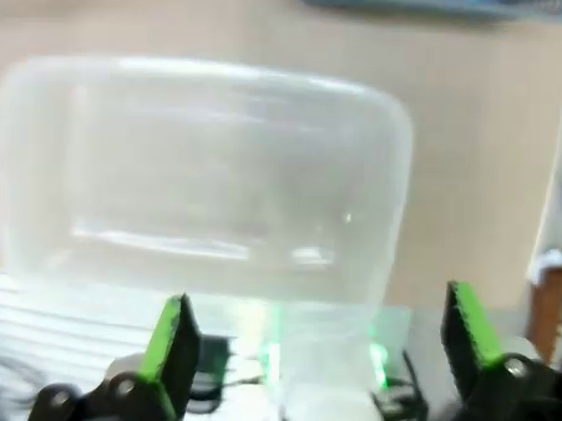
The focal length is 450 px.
**Question:** Does the spot at pixel [416, 273] lie farther from the camera than the spot at pixel [557, 223]? (yes/no)
**Answer:** no

**Question:** Does the spot at pixel [501, 227] lie farther from the camera than the spot at pixel [39, 308]? (yes/no)
**Answer:** no

**Question:** Compute the depth of the spot at pixel [6, 116] in camera coordinates. (Unit: cm) Leave out the unit.
**Answer:** 40.4

**Question:** What distance is the spot at pixel [167, 182] from the camera at? (Unit: cm) Leave out the unit.
**Answer:** 42.4

